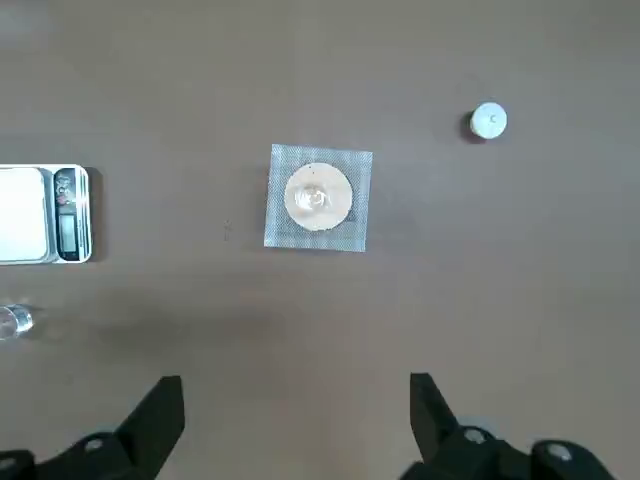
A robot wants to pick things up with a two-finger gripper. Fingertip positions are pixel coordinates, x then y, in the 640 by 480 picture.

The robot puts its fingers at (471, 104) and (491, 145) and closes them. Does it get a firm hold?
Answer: Yes

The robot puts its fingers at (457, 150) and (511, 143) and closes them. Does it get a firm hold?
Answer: No

